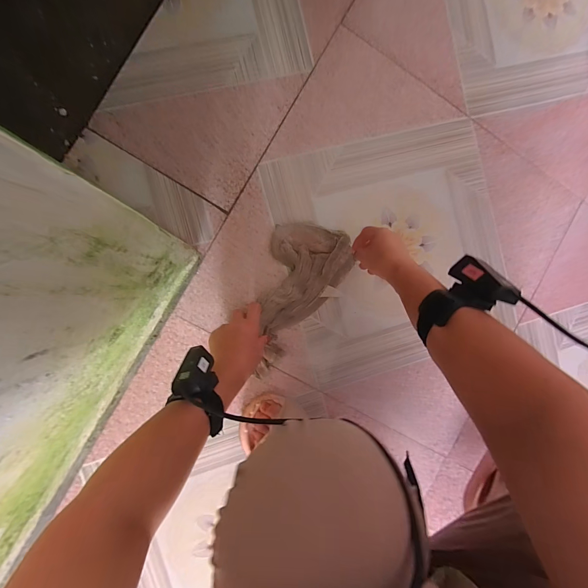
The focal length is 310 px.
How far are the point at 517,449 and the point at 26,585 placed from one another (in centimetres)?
33.5

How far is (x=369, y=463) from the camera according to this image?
240 mm

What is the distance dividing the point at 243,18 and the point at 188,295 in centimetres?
49.0

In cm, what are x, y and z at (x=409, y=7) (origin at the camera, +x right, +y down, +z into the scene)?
(21.9, -54.1, 58.2)

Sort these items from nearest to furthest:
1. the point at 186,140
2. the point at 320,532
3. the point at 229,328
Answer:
the point at 320,532 → the point at 229,328 → the point at 186,140

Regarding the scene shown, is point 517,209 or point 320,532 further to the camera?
point 517,209

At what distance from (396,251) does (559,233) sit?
492mm

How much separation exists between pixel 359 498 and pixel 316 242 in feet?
1.311

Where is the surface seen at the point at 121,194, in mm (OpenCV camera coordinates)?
(-286, -164, 511)

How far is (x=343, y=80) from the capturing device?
1.826 feet

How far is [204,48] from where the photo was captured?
1.742ft

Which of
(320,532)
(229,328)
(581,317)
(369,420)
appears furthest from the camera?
(581,317)

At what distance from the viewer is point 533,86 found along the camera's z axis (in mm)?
625

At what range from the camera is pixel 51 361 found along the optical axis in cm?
23.7

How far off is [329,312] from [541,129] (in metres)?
0.584

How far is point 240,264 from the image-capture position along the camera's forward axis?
1.798ft

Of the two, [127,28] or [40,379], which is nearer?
[40,379]

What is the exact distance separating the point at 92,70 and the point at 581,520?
810mm

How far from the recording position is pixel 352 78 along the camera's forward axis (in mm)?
561

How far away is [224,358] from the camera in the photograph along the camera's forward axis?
0.439 m

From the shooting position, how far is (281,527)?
23.1cm

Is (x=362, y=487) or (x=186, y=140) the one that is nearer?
(x=362, y=487)

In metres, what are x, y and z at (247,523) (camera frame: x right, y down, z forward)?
(-0.035, 0.171, 0.230)
